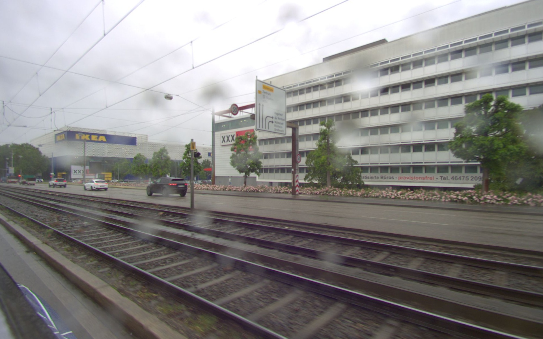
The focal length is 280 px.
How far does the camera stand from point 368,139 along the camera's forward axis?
52.2 metres

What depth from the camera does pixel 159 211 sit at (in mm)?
13431

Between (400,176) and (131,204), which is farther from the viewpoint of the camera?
(400,176)

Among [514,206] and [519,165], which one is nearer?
[514,206]

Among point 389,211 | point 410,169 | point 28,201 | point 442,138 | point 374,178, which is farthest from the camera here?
point 374,178

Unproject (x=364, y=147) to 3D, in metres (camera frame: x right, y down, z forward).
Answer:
(18.07, -3.72, 52.53)

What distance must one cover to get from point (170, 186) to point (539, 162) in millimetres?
31675

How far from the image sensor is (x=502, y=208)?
53.8 feet

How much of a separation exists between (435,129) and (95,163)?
231ft

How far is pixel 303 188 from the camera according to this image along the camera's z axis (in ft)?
85.4

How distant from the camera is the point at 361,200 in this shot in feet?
71.7

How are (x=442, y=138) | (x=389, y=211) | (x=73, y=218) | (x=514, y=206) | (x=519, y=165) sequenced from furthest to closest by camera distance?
(x=442, y=138) > (x=519, y=165) > (x=514, y=206) > (x=389, y=211) > (x=73, y=218)

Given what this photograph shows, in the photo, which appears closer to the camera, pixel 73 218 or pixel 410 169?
pixel 73 218

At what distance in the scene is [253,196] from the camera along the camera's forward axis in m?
24.8

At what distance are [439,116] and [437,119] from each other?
153 cm

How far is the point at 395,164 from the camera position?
4881cm

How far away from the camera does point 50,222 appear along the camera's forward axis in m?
11.1

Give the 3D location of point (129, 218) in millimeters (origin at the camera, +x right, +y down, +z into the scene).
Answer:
(-5828, 2043, 11957)

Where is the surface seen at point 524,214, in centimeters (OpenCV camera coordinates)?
(1168, 202, 1281)

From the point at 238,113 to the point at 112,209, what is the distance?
30.6 feet

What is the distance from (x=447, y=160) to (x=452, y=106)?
8054 millimetres

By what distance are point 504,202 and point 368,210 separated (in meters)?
8.32

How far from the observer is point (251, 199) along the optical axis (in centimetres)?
2266
